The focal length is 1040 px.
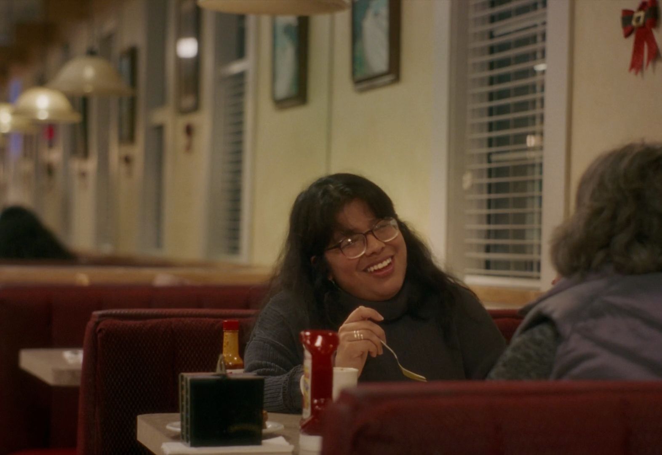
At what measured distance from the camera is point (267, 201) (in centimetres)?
560

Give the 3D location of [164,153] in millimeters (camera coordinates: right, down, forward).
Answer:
(-1247, -550, 7766)

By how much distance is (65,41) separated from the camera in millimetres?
11148

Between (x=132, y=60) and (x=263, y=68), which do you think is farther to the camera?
(x=132, y=60)

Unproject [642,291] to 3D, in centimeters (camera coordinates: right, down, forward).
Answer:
(45, 9, 148)

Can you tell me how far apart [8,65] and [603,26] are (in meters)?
11.7

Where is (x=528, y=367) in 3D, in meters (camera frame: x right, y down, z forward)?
(0.29, 0.20, 1.51)

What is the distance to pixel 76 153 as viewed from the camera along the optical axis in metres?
10.9

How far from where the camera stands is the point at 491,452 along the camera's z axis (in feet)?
3.87

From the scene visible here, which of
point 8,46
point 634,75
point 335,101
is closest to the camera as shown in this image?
point 634,75

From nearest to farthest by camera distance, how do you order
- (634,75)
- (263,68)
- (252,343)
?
(252,343) < (634,75) < (263,68)

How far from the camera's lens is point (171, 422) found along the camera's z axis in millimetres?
1841

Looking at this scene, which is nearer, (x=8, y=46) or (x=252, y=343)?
(x=252, y=343)

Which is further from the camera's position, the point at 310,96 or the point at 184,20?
the point at 184,20

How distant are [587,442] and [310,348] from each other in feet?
1.64

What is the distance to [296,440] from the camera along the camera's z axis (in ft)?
5.53

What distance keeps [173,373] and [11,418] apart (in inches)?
43.0

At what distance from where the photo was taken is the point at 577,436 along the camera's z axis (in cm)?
120

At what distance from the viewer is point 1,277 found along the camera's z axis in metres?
4.80

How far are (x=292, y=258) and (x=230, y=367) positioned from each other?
1.11 feet

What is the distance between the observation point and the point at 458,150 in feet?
12.3

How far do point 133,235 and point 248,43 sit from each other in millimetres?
3072

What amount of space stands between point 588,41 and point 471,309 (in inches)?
44.7
